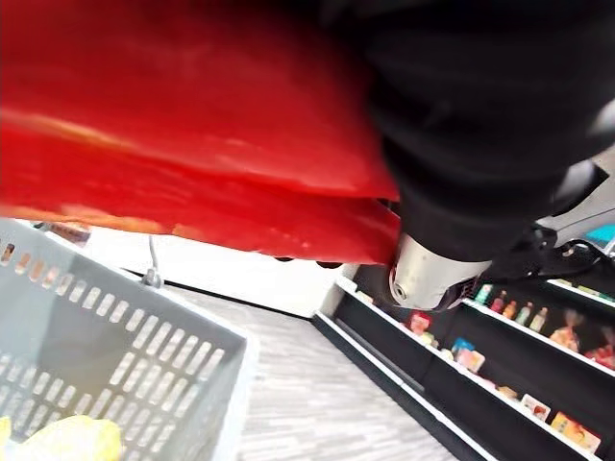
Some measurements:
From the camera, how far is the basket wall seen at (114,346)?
About 10.3 inches.
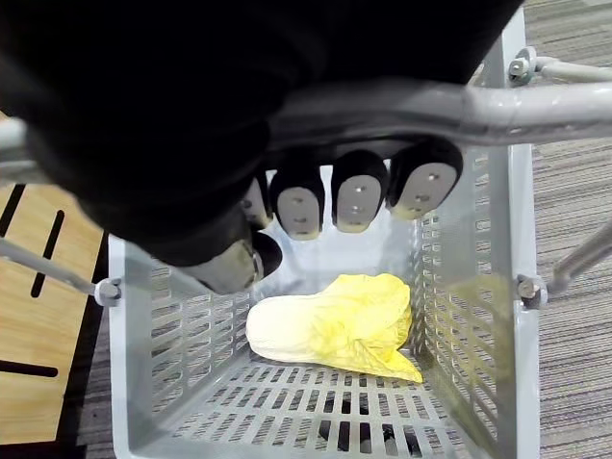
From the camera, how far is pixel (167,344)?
About 8.9 inches.
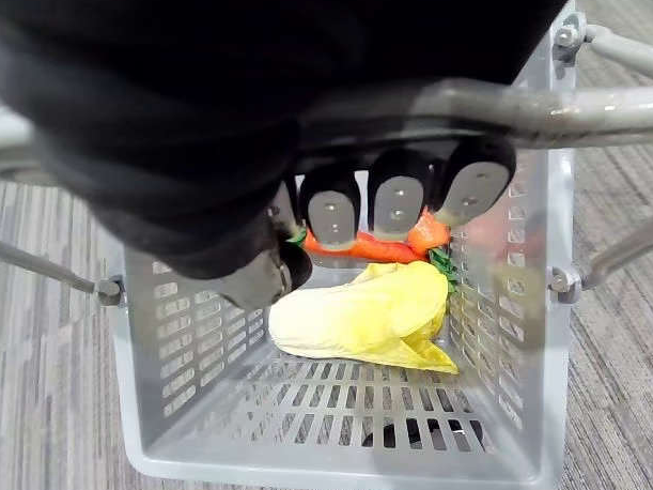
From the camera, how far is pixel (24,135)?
About 2.7 inches.
